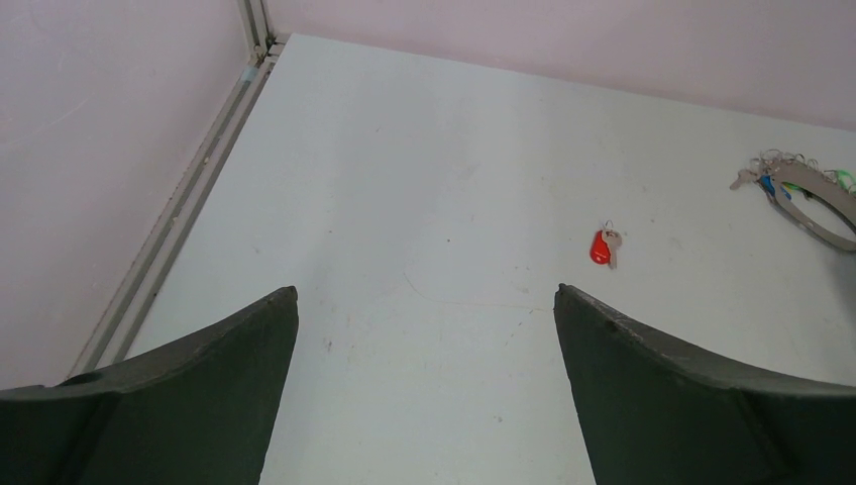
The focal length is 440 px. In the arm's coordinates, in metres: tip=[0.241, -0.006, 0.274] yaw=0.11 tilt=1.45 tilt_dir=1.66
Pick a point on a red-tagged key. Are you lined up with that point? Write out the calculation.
Red-tagged key: at (602, 255)
Spot straight below the gripper: (397, 433)
Error right in the picture ≈ 0.224 m
Error up in the picture ≈ 0.190 m
Picture right, in the arm's axes = (cos(yaw), sin(yaw)) = (cos(0.11), sin(0.11)) = (0.994, 0.110)
Picture up, in the arm's axes = (-sin(yaw), cos(yaw)) = (-0.110, 0.994)
Move = error right × picture right + error up × picture up = 0.224 × (0.994, 0.110) + 0.190 × (-0.110, 0.994) = (0.202, 0.213) m
Goal = tip + move = (0.241, -0.006) + (0.202, 0.213) = (0.443, 0.207) m
Distance to move = √(0.202² + 0.213²) = 0.294 m
Lined up (within 0.02 m)? 0.294 ≥ 0.02, so no
